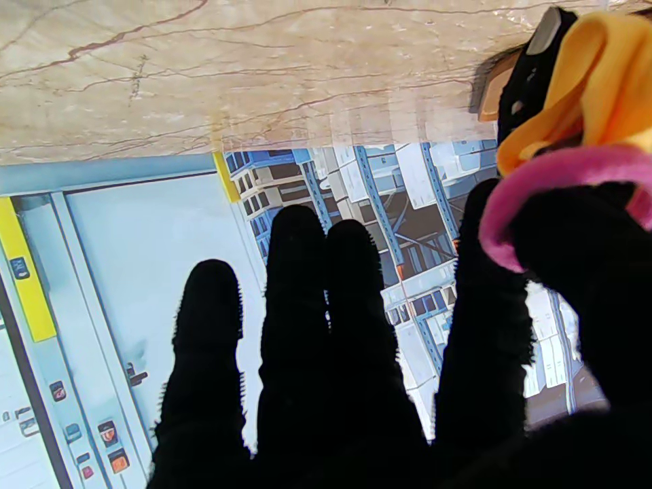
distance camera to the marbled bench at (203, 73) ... 0.27 meters
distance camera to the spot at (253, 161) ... 0.50 meters
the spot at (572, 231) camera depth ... 0.07 meters
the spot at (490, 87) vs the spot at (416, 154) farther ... The spot at (416, 154)
